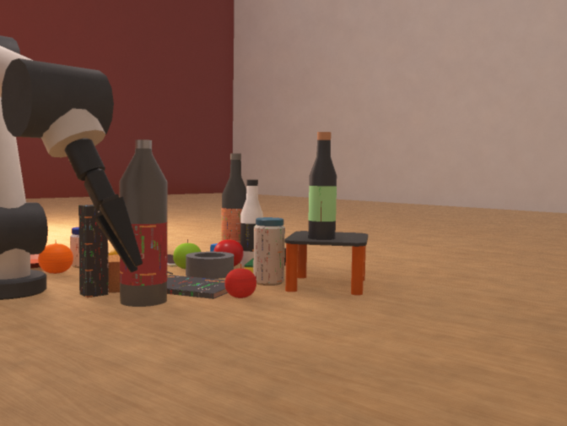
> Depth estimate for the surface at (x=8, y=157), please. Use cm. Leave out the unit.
116.3
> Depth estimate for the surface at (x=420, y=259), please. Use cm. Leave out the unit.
167.4
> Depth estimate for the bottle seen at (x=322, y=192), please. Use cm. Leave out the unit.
119.4
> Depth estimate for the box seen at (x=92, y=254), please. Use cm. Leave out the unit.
113.2
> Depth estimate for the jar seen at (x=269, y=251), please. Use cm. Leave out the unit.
125.4
